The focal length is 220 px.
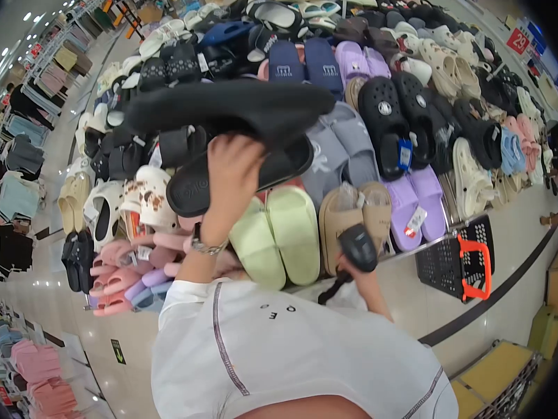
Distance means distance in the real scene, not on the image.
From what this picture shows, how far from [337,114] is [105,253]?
79.2 centimetres

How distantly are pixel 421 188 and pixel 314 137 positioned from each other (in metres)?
0.34

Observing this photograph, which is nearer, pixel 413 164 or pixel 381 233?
pixel 381 233

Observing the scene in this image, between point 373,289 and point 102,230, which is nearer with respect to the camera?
point 373,289

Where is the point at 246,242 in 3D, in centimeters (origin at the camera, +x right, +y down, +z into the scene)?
(-7.4, 7.6, 48.1)

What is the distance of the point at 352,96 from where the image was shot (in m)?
0.53

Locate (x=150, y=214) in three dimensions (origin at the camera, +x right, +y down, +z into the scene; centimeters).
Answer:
(-35.8, 1.4, 52.2)

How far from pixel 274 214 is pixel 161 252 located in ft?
1.14

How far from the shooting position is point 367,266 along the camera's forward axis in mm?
361

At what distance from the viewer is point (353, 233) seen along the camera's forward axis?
369 mm

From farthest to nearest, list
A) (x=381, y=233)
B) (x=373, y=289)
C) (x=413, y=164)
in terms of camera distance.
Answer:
(x=413, y=164) > (x=381, y=233) > (x=373, y=289)

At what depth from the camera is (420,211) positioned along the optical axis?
52.9 cm

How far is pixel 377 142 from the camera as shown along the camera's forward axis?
49.8 centimetres

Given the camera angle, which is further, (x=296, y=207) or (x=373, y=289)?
(x=296, y=207)

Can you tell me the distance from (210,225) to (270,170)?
0.13 metres

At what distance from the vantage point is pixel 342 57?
0.51 m

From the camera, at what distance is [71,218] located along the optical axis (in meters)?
0.57

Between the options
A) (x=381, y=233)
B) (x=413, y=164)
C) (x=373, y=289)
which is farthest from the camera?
(x=413, y=164)

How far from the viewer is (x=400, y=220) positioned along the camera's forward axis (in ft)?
1.73

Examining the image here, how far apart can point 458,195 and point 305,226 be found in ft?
1.68

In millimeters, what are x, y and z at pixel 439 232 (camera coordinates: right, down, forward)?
(484, 68, 505)

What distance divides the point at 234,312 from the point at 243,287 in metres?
0.07

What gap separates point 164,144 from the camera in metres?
0.50
